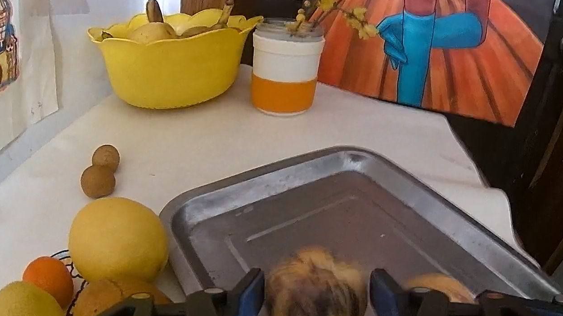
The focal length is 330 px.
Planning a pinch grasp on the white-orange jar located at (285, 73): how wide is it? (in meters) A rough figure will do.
0.07 meters.
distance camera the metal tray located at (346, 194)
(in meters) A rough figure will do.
0.27 meters.
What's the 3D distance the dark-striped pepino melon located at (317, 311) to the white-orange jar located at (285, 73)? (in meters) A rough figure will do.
0.28 meters.
